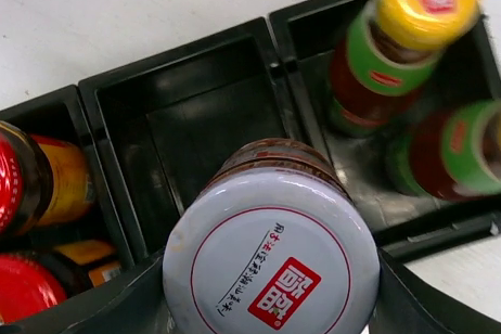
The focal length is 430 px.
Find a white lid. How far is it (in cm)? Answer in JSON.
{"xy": [272, 265], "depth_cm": 11.7}
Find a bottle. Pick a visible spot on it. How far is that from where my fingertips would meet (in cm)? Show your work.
Where the fingertips would meet: pixel (275, 254), depth ≈ 14.9 cm
Bottle: pixel (424, 4), depth ≈ 13.3 cm
Ahead = object depth − fingertip depth = 13.3 − 14.9 = -1.6 cm
Right of the fingertips ≈ 4.8 cm
Down from the fingertips ≈ -8.1 cm
Distance = √(ahead² + right² + down²) = √((-1.6)² + 4.8² + (-8.1)²) = 9.6 cm
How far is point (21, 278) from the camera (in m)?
0.199
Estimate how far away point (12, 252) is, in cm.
21.1
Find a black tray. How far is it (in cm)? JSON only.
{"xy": [414, 228], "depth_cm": 30.9}
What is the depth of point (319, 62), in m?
0.322
